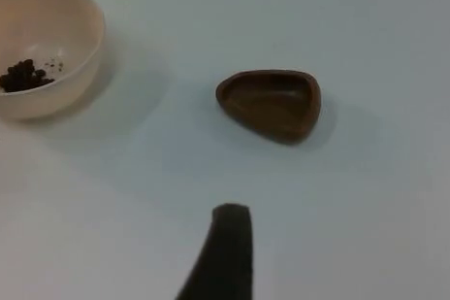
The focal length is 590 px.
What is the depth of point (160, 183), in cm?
49.4
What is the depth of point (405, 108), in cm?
54.7
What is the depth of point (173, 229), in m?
0.47
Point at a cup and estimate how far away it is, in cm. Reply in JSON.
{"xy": [272, 102], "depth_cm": 54.1}
